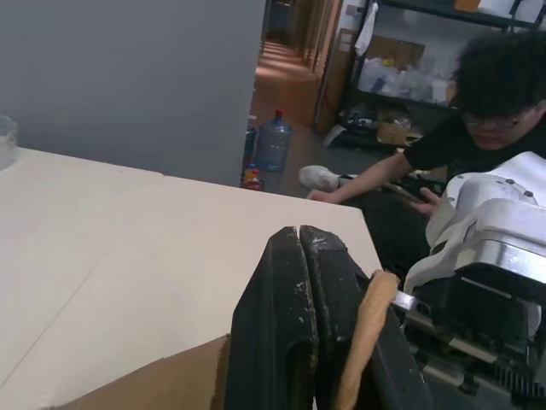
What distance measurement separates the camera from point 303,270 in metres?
0.070

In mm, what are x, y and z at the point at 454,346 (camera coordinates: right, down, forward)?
(72, 54, 132)

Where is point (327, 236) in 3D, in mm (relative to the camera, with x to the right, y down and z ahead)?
(14, 7, 85)

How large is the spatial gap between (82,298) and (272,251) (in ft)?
1.194

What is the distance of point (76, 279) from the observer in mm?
385

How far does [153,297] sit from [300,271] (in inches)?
13.94

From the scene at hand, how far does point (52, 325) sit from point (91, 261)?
0.099 metres

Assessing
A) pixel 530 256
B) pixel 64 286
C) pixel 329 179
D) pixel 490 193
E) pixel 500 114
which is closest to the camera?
pixel 530 256

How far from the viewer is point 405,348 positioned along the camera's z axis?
0.057 metres

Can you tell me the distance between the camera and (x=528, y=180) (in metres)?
0.223

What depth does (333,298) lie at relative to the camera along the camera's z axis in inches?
2.51

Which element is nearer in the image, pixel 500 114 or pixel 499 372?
pixel 499 372

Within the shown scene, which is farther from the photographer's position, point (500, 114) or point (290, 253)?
point (500, 114)

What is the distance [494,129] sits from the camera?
850 mm

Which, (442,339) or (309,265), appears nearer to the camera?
(309,265)

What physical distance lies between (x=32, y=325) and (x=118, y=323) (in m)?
0.077

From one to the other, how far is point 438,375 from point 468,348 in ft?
0.055

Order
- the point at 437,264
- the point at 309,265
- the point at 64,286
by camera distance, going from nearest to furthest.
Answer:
1. the point at 309,265
2. the point at 437,264
3. the point at 64,286

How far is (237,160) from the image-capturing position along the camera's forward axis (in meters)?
0.887

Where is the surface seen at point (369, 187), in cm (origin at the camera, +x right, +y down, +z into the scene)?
(29.3, -6.4, 102.4)

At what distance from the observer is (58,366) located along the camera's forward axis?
0.969ft

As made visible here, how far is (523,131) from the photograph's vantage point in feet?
2.772
